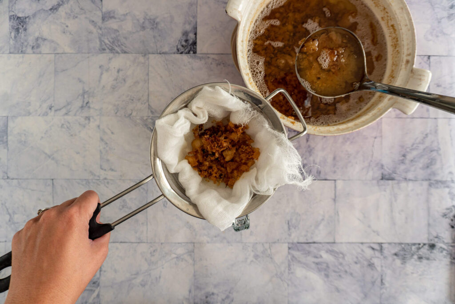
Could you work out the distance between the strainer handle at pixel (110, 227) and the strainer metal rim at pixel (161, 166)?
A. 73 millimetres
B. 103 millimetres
B
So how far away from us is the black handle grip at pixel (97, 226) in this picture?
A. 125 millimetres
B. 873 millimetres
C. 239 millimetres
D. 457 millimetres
D
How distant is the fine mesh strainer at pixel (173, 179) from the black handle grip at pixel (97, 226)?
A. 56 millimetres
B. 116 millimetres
B
